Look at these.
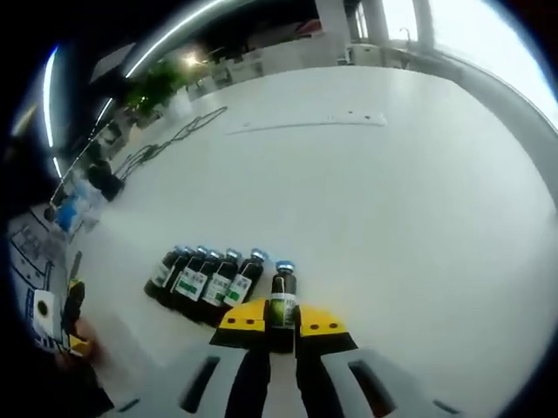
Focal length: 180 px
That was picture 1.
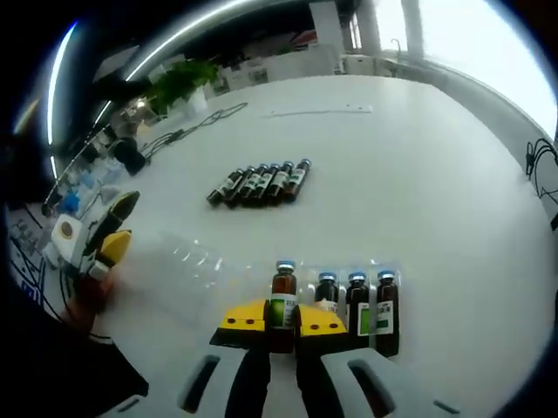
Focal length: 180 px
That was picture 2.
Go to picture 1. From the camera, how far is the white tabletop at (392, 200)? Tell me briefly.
Maybe 158 mm.
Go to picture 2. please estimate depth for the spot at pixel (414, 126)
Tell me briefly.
Roughly 290 mm.
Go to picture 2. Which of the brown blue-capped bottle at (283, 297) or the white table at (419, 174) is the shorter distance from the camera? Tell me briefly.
Pretty sure it's the brown blue-capped bottle.
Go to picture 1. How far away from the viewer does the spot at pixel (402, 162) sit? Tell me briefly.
Somewhere near 184 mm.
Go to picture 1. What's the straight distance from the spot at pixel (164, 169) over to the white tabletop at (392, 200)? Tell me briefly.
Around 430 mm.
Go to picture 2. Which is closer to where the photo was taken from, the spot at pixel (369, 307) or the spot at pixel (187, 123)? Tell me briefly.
The spot at pixel (369, 307) is nearer the lens.
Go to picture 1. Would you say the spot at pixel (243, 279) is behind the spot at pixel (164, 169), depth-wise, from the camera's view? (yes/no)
no
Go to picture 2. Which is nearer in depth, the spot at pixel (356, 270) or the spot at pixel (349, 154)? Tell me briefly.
Looks like the spot at pixel (356, 270).
